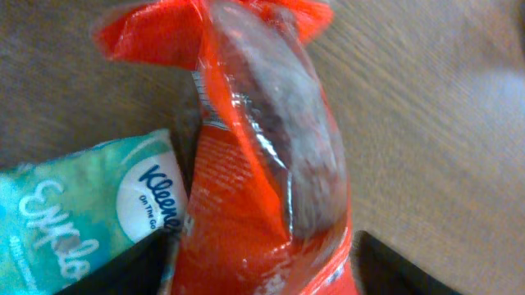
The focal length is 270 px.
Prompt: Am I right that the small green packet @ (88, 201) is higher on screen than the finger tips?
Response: Yes

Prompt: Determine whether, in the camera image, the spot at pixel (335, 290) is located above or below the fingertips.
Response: Below

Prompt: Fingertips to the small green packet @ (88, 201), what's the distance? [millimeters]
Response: About 58 mm

